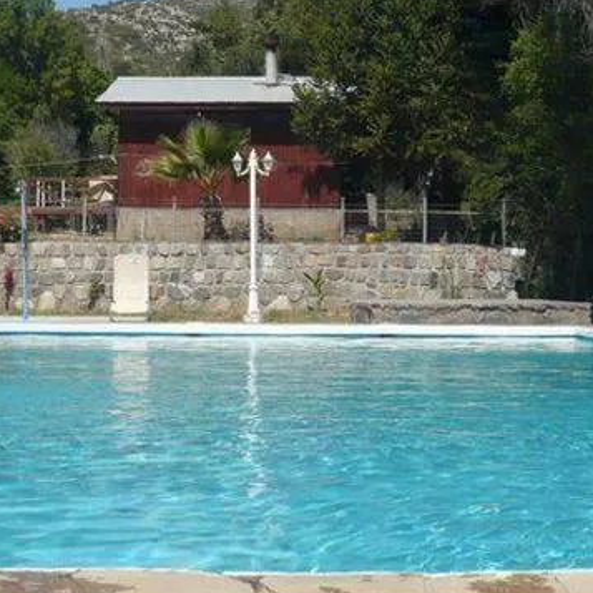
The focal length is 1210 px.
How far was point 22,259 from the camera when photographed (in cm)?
2279

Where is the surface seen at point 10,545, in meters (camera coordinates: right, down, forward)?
(-1.50, 1.30, 6.40)

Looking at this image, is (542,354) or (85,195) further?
(85,195)

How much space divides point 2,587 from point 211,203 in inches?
845

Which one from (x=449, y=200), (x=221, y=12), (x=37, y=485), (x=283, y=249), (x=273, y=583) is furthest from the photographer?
(x=221, y=12)

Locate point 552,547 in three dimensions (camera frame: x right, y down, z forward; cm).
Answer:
(134, 131, 648)

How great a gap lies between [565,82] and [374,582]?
1694 centimetres

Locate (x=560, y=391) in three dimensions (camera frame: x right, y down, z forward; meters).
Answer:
(2.80, 1.00, 13.00)

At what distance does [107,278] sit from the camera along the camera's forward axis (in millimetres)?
23594

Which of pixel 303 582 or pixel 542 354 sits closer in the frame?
pixel 303 582

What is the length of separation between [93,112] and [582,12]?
30690 mm

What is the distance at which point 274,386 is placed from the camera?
13151 millimetres

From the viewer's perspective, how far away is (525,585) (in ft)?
13.2

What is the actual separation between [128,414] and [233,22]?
123ft

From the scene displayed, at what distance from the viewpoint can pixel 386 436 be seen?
32.5 ft

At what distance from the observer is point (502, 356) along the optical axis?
54.1 ft

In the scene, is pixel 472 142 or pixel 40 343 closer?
pixel 40 343

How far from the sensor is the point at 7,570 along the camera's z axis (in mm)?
4171

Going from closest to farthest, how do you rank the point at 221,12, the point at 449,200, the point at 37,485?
the point at 37,485 → the point at 449,200 → the point at 221,12

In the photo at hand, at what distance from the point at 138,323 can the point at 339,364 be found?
204 inches

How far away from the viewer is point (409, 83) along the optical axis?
24.7 meters

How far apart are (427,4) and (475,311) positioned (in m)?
8.16

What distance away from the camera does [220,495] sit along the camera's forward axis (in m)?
7.61
